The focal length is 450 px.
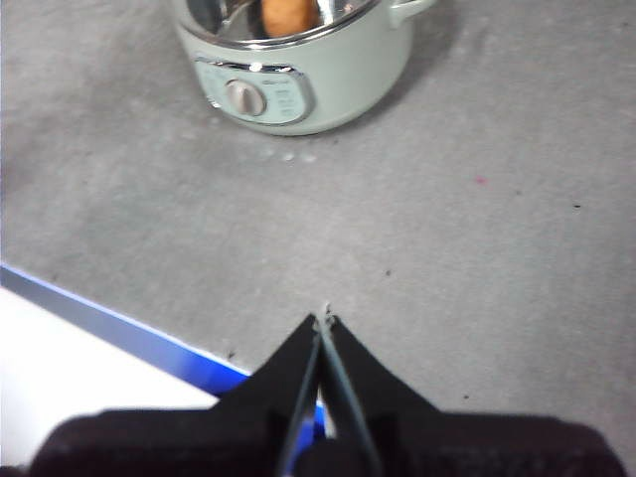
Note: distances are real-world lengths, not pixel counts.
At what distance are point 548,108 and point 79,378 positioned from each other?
0.529 m

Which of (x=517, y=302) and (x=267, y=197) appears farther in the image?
(x=267, y=197)

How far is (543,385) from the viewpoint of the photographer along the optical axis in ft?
1.165

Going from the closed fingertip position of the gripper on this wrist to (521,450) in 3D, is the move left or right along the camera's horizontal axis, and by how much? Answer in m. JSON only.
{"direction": "right", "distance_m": 0.023}

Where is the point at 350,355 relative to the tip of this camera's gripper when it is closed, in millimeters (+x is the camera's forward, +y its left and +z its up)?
(-32, -6, -1)

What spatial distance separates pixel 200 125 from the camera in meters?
0.528

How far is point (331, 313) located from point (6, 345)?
0.321m

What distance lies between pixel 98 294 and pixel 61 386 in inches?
3.50

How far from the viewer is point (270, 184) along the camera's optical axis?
0.478 m

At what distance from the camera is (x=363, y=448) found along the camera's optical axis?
7.6 cm

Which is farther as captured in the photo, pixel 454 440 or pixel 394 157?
pixel 394 157

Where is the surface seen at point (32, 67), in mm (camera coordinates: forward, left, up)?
(619, 405, 235)

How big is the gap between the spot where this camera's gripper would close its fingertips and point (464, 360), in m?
0.275

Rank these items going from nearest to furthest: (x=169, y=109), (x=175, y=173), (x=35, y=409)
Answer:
(x=35, y=409)
(x=175, y=173)
(x=169, y=109)

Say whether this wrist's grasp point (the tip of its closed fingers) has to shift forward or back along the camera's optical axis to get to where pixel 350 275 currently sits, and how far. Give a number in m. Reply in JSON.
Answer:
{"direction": "forward", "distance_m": 0.286}

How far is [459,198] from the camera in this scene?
43.7 centimetres

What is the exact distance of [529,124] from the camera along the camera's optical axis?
46.0cm

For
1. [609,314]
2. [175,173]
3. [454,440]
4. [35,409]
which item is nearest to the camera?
[454,440]

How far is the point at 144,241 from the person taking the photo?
0.470 metres

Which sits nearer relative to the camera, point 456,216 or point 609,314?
point 609,314

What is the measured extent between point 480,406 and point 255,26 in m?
0.454

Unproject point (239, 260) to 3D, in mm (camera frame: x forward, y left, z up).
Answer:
(445, 85, -24)

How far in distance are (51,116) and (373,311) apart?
1.571ft

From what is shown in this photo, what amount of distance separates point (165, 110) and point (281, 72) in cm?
21.9

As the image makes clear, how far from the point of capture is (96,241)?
478 millimetres

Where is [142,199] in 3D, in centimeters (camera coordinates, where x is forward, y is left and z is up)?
(49.4, 20.2, 4.2)

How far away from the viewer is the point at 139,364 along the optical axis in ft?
1.356
